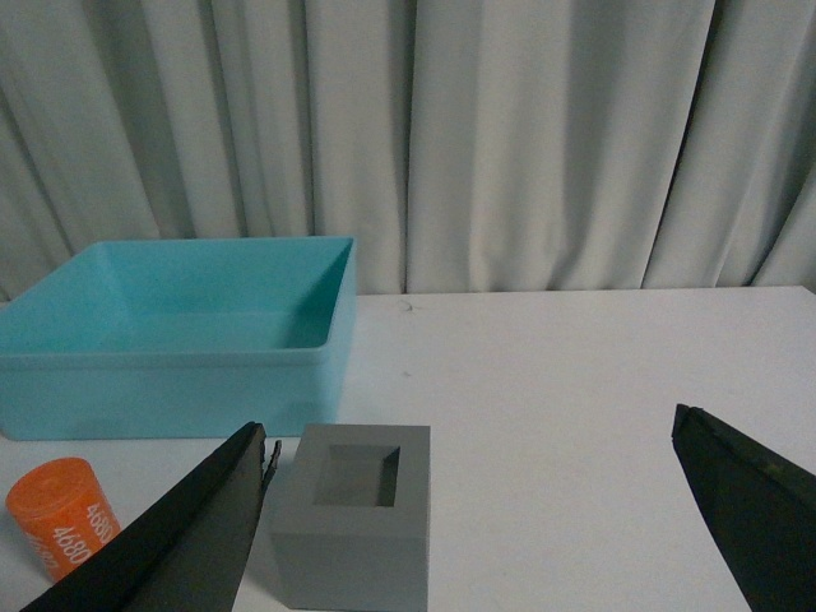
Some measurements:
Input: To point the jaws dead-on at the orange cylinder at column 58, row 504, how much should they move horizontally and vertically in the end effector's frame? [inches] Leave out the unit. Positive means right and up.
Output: -8.7, -7.3
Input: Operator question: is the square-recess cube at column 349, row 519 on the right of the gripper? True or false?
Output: False.
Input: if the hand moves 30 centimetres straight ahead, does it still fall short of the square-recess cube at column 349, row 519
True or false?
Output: False.
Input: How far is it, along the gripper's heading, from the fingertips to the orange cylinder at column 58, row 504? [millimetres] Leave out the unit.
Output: 130
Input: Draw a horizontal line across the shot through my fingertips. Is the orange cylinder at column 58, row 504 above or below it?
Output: Below.
